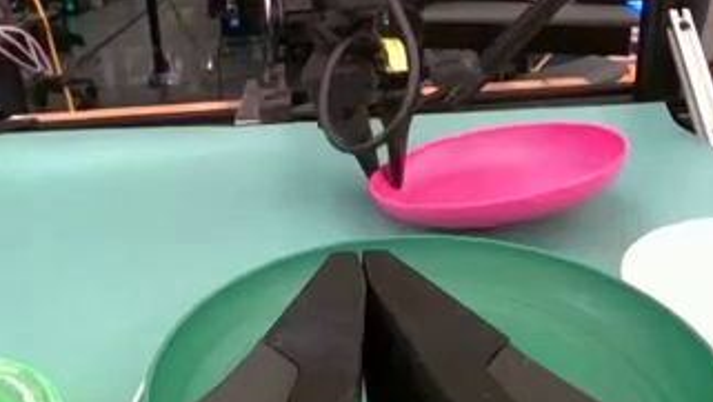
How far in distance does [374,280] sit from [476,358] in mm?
23

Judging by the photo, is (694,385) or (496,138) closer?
(694,385)

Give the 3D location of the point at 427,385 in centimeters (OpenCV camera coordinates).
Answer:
(0.7, 1.8, 7.2)

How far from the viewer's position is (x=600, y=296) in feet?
1.25

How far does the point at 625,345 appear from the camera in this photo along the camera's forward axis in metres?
0.36

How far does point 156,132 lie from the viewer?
2.587 ft

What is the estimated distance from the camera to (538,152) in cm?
63.1

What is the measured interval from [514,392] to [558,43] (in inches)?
39.73

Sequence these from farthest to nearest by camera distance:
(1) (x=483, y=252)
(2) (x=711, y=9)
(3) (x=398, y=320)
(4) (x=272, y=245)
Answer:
(2) (x=711, y=9) > (4) (x=272, y=245) > (1) (x=483, y=252) > (3) (x=398, y=320)

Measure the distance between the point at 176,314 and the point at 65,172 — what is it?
1.002 ft

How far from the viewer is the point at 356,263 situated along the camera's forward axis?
0.10 m

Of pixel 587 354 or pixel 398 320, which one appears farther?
pixel 587 354

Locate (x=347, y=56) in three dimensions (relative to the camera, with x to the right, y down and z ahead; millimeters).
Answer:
(-8, -107, 527)

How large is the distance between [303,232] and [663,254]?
0.24 m

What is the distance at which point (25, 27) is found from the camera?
6.889 feet

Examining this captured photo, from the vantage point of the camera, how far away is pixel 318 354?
0.07m

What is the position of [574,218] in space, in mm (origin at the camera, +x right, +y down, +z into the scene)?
(160, 12, 554)

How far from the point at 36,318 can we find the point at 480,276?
27.8 cm

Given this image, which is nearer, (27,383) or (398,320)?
(398,320)

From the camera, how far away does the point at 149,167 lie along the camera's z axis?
684 mm

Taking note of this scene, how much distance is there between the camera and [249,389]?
0.06 meters

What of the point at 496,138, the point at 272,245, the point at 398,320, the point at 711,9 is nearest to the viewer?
the point at 398,320

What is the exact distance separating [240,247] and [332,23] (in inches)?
7.05
